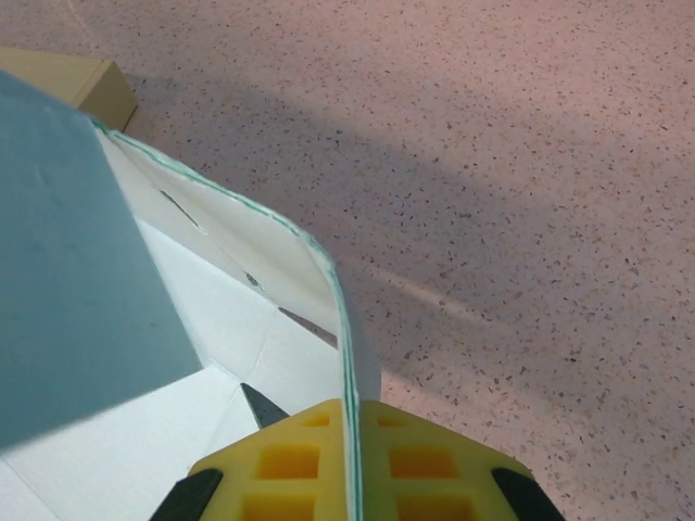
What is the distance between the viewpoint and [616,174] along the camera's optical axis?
27.5cm

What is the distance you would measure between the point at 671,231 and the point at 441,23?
23.5 cm

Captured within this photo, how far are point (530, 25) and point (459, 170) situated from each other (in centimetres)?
16.1

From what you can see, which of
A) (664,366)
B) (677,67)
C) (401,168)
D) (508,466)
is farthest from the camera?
(677,67)

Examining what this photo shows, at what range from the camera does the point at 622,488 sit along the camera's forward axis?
0.199m

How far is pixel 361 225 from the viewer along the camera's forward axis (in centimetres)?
27.0

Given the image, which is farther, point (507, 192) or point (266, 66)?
point (266, 66)

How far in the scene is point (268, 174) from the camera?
29.2cm

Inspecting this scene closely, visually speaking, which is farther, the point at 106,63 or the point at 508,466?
the point at 106,63

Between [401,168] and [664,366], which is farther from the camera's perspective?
[401,168]

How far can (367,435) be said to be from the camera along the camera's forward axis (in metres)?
0.073

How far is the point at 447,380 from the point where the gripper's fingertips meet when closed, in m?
0.144

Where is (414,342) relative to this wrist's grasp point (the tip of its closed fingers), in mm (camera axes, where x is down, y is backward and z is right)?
(8, -142, 35)

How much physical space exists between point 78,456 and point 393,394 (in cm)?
16.0

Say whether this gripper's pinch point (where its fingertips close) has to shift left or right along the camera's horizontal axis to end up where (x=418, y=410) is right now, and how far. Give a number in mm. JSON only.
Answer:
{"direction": "right", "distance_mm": 35}

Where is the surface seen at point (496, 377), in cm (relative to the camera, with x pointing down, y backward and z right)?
(6.0, -22.5, 7.8)

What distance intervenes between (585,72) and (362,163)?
0.186 m

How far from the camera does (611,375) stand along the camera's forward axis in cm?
22.1

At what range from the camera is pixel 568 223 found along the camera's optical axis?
0.858 feet

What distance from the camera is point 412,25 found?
1.145 feet

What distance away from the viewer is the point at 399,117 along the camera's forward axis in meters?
0.307

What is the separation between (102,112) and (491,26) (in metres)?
0.305

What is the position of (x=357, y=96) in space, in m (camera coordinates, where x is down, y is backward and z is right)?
(-0.127, -0.318, 0.007)

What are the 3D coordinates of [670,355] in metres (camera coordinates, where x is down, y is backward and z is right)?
(0.048, -0.224, 0.171)

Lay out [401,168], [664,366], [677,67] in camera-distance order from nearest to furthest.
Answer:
[664,366] → [401,168] → [677,67]

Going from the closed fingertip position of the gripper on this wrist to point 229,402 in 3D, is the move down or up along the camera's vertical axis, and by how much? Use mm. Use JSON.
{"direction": "down", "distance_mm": 28}

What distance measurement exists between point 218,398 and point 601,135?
0.963ft
